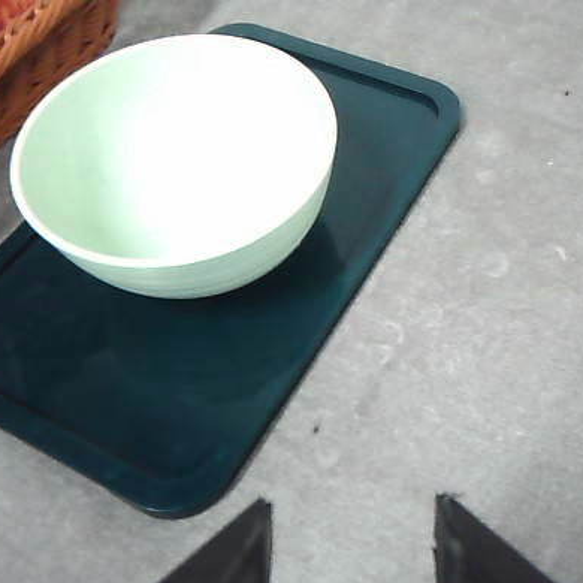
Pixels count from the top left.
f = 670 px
Question: Suppose the fingers open to 7 centimeters. Is the bowl at (169, 165) too wide to slip between them? Return a boolean.
Answer: true

Question: Which way, right or left, should the dark navy tray at (153, 395) be shifted to be centred horizontally in the image?
Answer: right

Question: Should the bowl at (169, 165) go left or right if it is to be horizontally centred in this photo?
Answer: right

Question: Considering only the vertical axis of the image, is the bowl at (169, 165) down or up from the dark navy tray at (153, 395)?
Answer: up

